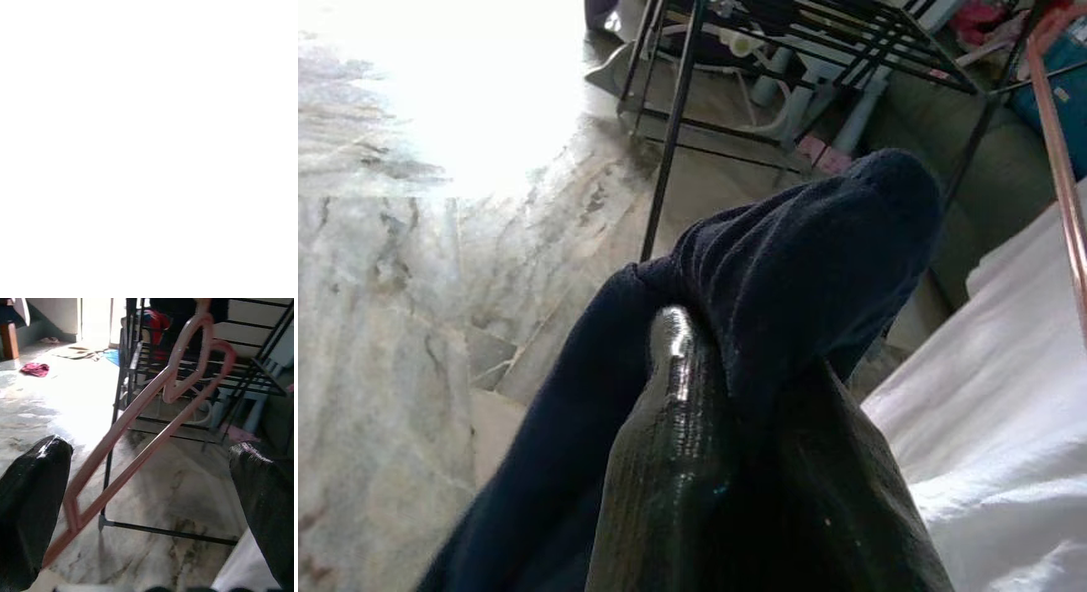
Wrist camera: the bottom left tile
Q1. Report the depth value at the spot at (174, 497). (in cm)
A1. Approximately 102.1 cm.

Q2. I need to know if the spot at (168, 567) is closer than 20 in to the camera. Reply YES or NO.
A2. NO

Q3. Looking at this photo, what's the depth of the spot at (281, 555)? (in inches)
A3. Approximately 2.9 in.

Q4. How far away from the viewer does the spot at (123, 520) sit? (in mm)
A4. It's about 907 mm away.

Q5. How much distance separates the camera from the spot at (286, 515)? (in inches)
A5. It's 2.7 in away.

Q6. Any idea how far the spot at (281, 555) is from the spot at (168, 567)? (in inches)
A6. It comes to 32.1 in.

